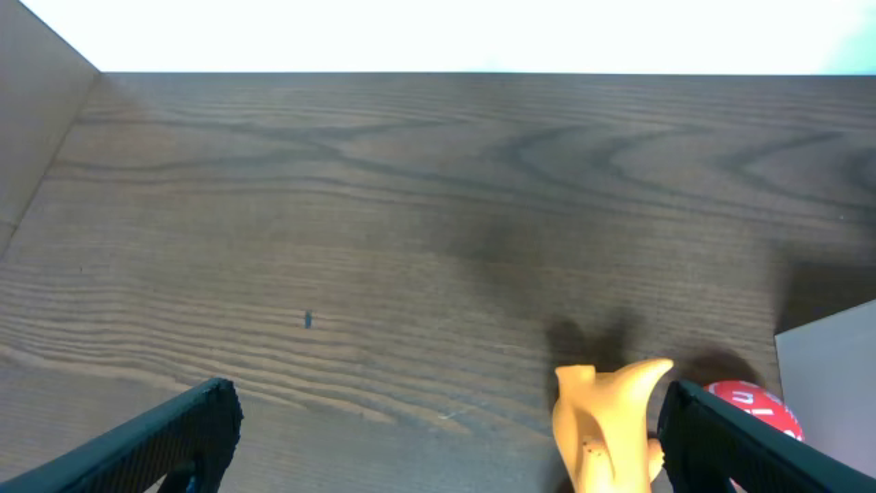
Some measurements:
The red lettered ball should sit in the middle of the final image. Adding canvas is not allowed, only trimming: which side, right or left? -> left
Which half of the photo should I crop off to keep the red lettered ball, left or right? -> left
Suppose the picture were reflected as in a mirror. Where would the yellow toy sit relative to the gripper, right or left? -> left
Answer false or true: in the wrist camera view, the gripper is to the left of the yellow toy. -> true
